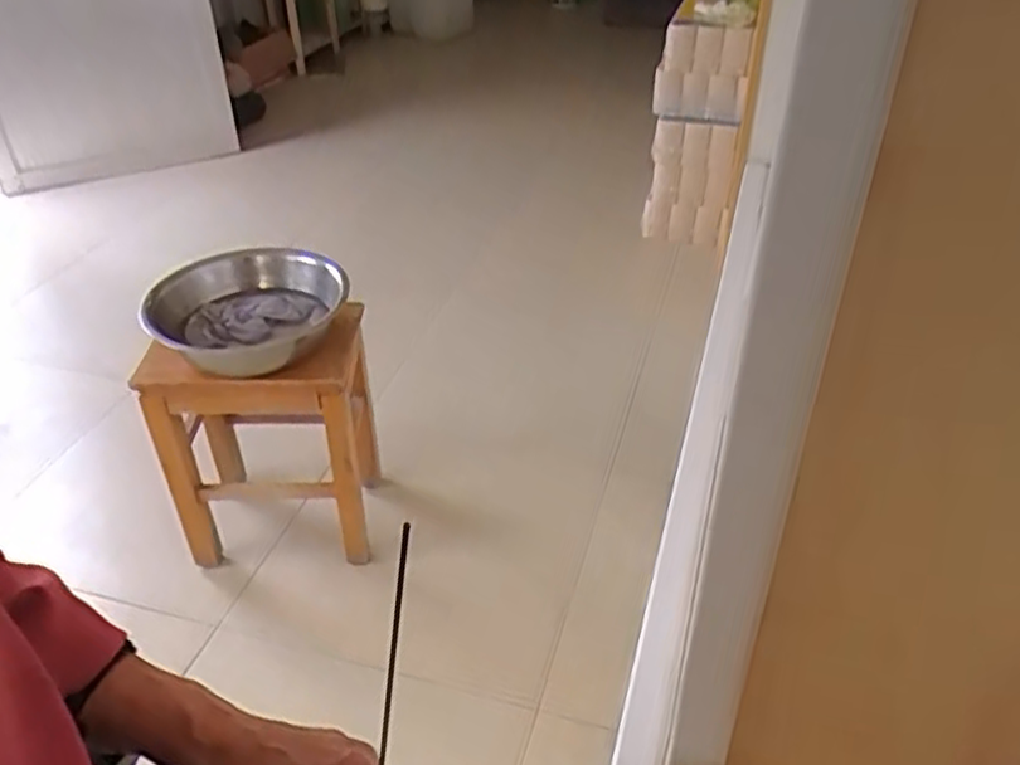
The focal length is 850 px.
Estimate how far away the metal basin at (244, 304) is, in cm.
149.6
